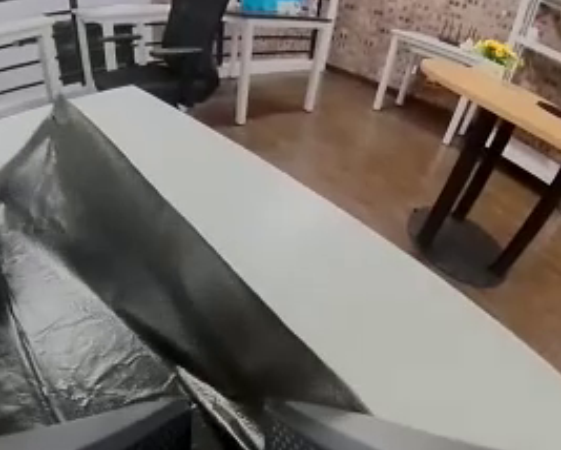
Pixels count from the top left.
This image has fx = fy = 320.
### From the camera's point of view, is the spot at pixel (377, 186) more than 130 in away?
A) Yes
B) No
B

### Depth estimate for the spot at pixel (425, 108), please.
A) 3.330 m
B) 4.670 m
A

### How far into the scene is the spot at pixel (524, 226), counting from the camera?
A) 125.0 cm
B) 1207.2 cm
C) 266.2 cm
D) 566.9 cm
A

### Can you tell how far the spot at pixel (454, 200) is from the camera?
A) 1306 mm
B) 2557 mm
A

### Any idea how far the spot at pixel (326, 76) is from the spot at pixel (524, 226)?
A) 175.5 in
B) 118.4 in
B

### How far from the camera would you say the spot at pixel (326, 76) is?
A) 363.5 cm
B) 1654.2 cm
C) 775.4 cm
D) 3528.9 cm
A

